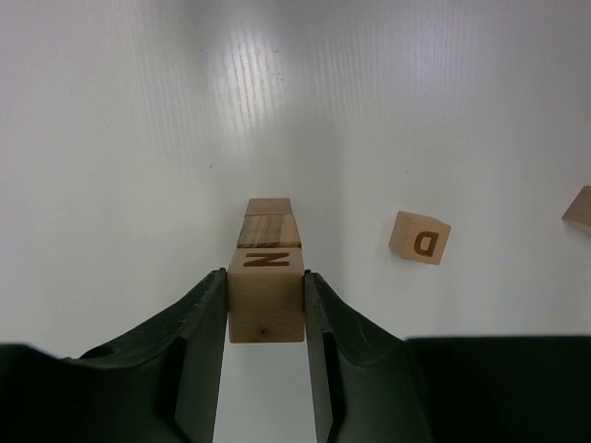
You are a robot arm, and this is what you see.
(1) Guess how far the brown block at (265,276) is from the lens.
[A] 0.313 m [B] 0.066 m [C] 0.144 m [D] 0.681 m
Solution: [C]
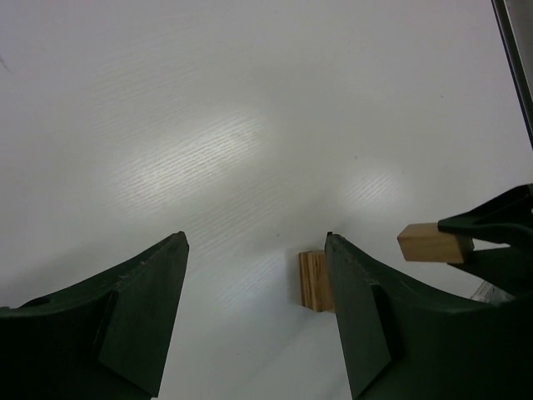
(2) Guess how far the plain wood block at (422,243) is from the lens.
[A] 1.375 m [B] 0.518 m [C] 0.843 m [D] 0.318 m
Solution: [D]
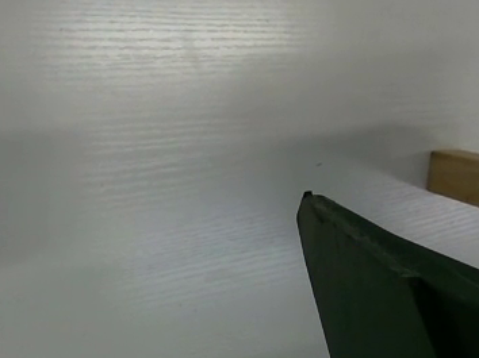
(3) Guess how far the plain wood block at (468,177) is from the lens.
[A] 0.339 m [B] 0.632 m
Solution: [A]
